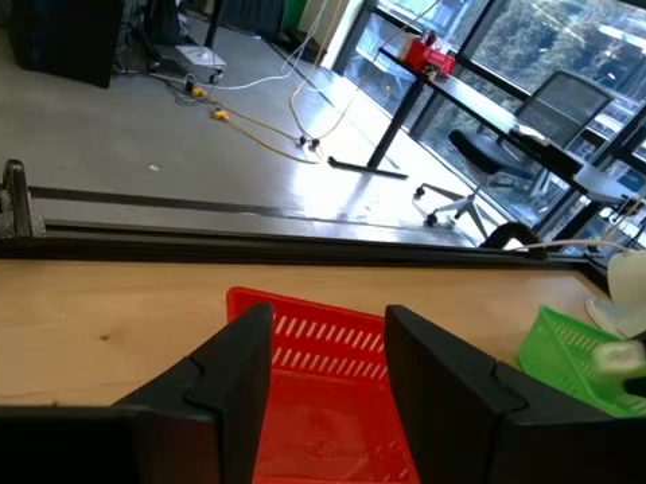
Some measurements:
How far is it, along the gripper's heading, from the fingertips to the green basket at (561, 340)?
24.1 cm

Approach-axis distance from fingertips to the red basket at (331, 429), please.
12.4 cm

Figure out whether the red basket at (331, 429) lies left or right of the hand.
right

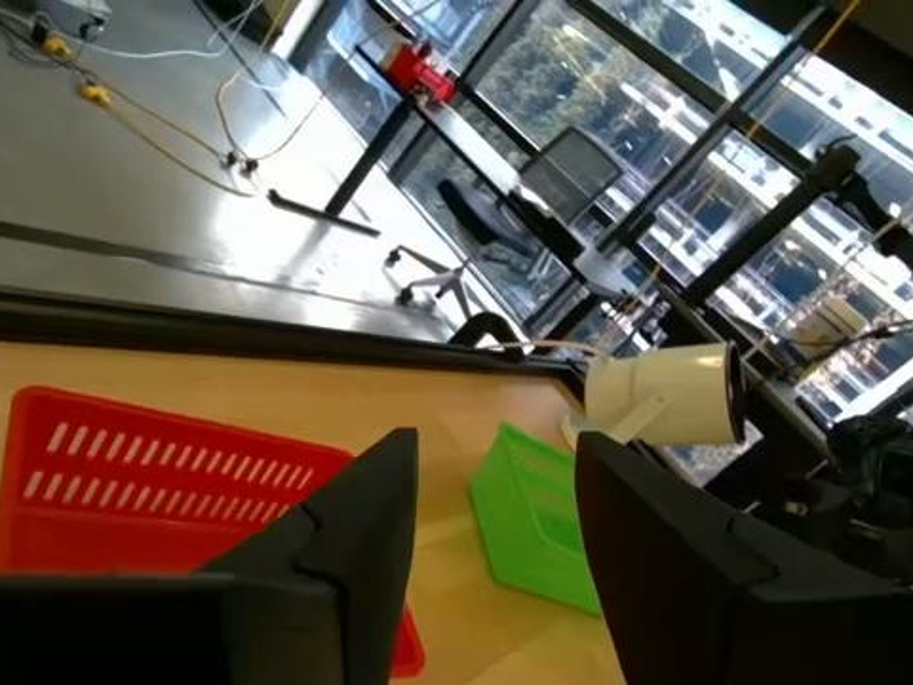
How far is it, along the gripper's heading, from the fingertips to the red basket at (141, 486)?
13.0 cm

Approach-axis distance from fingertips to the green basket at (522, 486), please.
27.0 cm

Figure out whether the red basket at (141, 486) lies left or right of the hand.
left

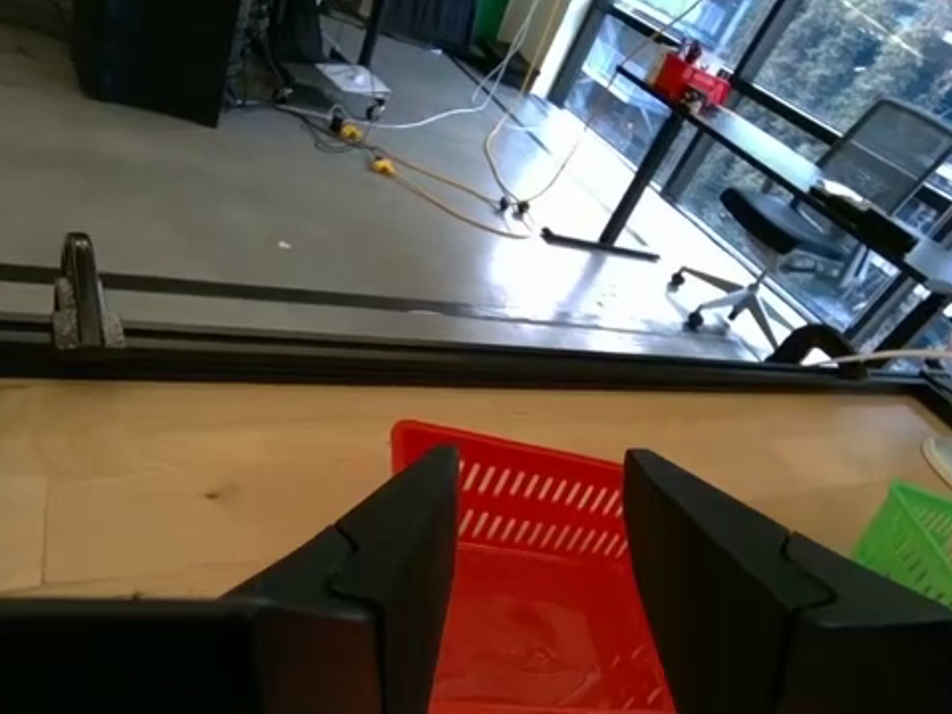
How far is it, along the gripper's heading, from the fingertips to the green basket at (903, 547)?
21.8 cm

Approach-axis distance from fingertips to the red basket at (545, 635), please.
12.2 cm

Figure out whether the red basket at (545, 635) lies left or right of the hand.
right

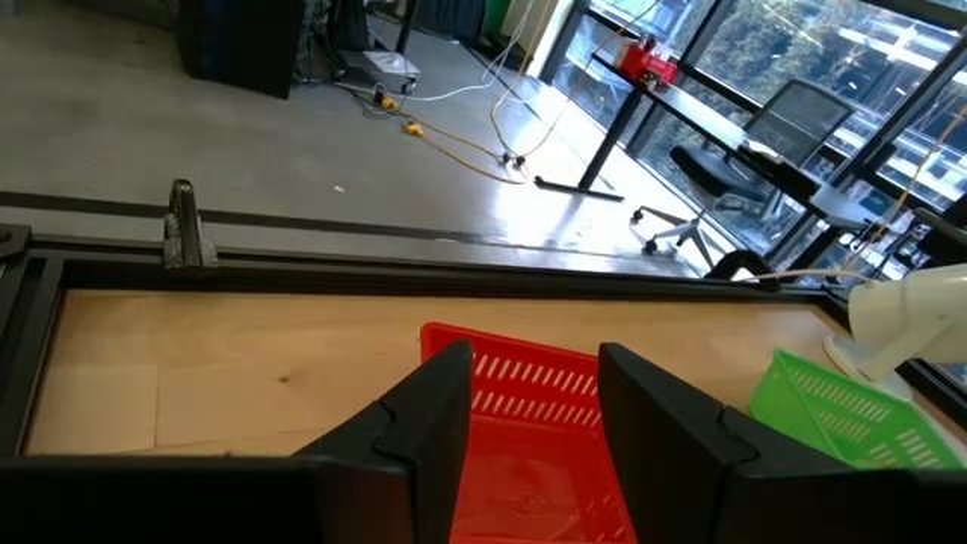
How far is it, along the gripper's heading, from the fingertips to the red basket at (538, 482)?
12.4 cm

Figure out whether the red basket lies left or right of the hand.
right

